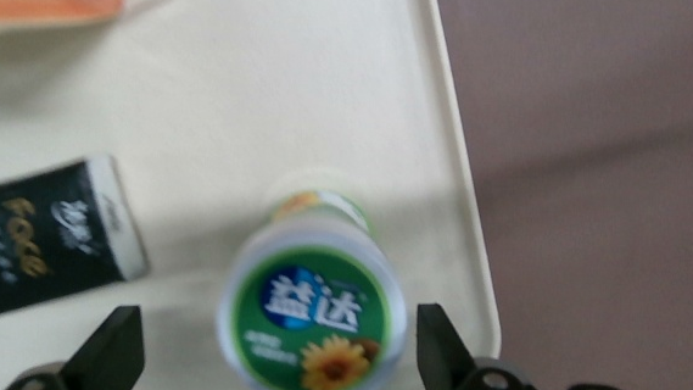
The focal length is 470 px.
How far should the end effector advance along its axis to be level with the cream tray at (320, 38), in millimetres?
65
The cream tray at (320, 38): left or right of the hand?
right
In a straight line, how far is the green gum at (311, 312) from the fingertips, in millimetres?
28
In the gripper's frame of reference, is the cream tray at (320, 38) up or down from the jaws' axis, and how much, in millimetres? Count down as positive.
-94
